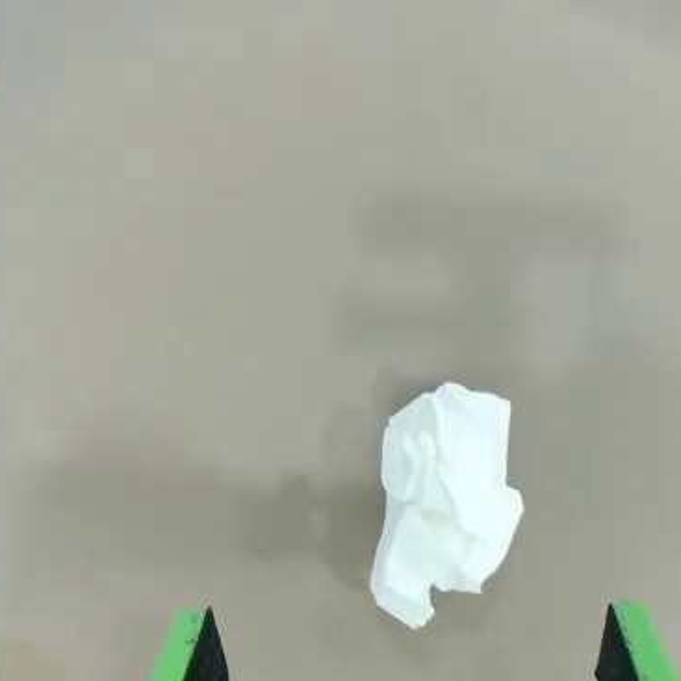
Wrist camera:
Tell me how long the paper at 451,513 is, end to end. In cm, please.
That's around 6.1 centimetres.
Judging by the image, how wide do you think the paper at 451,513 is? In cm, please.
My estimate is 4.1 centimetres.
